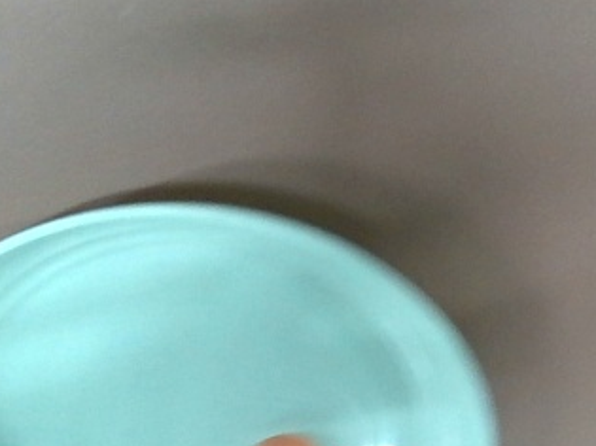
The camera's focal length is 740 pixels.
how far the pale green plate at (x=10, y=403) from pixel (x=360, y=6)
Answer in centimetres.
16.9
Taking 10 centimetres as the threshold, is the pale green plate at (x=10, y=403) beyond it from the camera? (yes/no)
Yes.
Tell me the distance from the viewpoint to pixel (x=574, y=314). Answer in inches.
9.6
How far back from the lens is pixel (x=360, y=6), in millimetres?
209
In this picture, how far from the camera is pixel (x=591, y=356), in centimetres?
25.0
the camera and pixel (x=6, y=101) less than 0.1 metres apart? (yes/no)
No.
